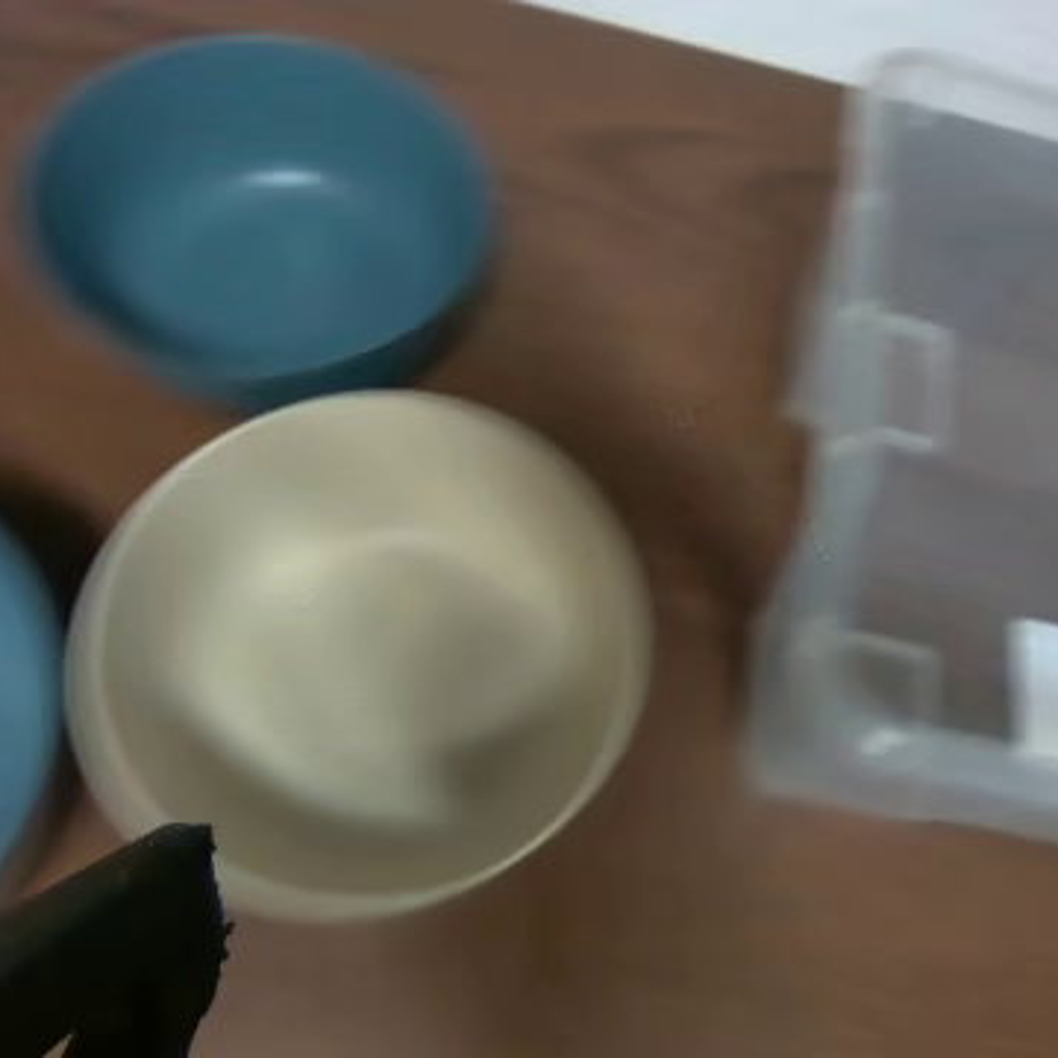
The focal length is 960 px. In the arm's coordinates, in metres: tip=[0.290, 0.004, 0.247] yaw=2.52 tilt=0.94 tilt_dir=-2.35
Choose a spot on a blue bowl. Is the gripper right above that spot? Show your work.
Blue bowl: pixel (260, 189)
Where the gripper would land: (487, 970)
Error right in the picture ~ -0.133 m
Error up in the picture ~ 0.322 m
Picture right, in the arm's axes = (cos(yaw), sin(yaw)) = (cos(2.52), sin(2.52)) = (-0.813, 0.582)
Picture up, in the arm's axes = (-sin(yaw), cos(yaw)) = (-0.582, -0.813)
Move = error right * picture right + error up * picture up = -0.133 * (-0.813, 0.582) + 0.322 * (-0.582, -0.813) = (-0.079, -0.339) m
Goal = tip + move = (0.290, 0.004) + (-0.079, -0.339) = (0.211, -0.335) m
Length of the move = sqrt((-0.079)**2 + (-0.339)**2) = 0.348 m
Lined up (within 0.02 m)? 0.348 >= 0.02, so no
